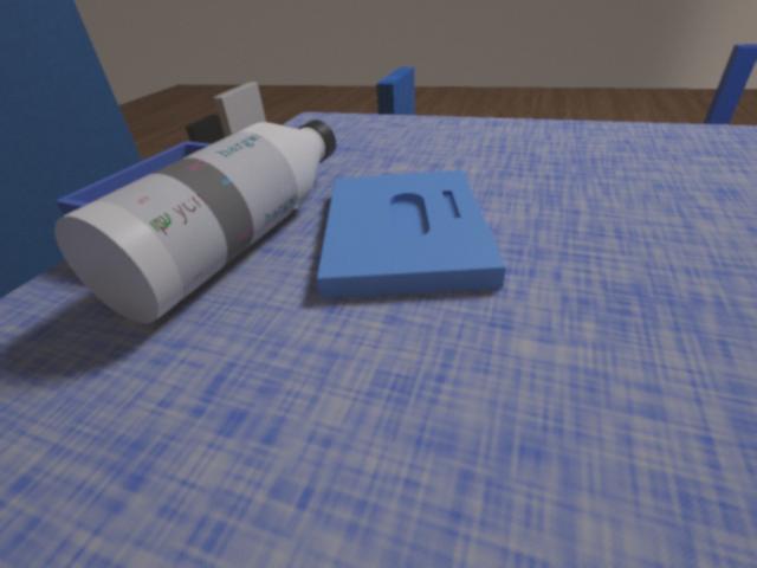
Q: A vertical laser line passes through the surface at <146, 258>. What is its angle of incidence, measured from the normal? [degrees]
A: 67
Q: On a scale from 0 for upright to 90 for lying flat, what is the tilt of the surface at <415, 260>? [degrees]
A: 90
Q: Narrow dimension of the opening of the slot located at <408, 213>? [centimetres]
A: 2.2
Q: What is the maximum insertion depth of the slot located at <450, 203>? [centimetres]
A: 0.4
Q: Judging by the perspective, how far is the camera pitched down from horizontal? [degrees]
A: 37
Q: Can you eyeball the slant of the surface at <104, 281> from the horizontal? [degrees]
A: 90
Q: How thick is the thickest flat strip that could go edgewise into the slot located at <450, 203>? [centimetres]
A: 0.7
